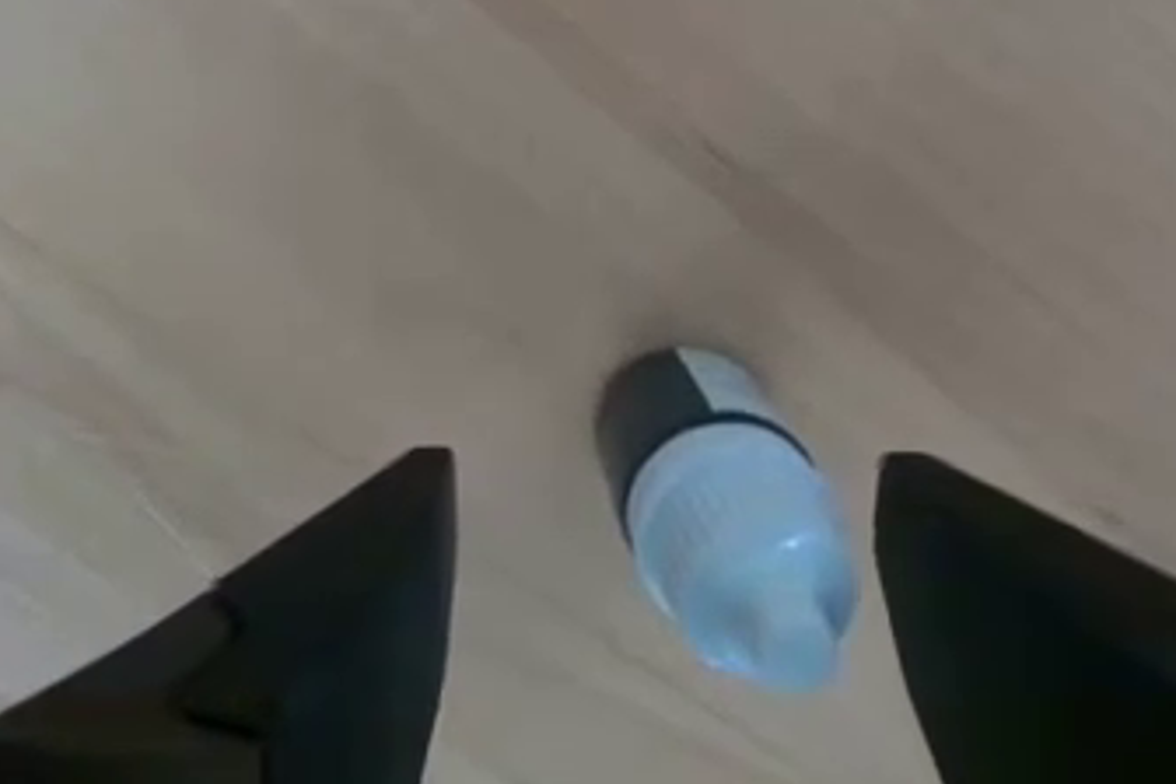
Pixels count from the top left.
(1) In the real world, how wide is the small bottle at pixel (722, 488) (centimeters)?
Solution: Best guess: 1.7 centimeters.
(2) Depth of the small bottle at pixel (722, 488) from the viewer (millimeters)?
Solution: Its depth is about 93 millimeters.
